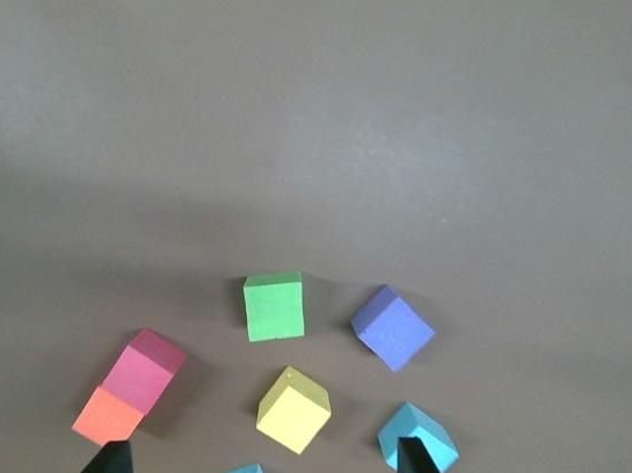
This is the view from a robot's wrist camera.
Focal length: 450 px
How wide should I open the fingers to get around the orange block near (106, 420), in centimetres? about 6.0cm
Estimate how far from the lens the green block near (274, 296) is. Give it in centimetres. about 46.1cm
